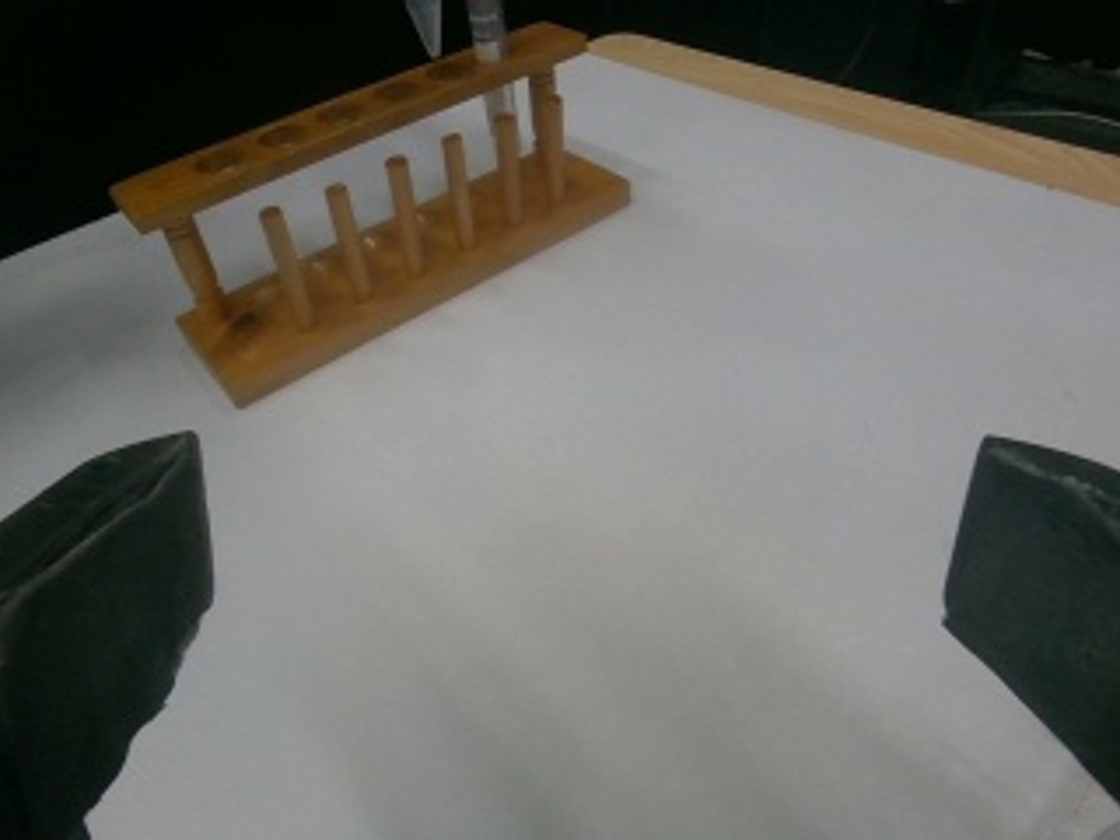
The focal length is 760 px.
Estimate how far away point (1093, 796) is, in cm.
19.5
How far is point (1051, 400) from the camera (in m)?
0.291
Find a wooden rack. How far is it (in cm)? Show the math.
Location: (267, 330)
Edge pixels: (191, 288), (559, 100)
Size in pixels = √((559 - 191)² + (288 - 100)²) = 413 px
Real size ≈ 20.8 cm
Distance from the camera = focal length × real size / size in pixels = 760 × 20.8 / 413 = 38.3 cm
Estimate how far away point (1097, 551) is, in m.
0.069
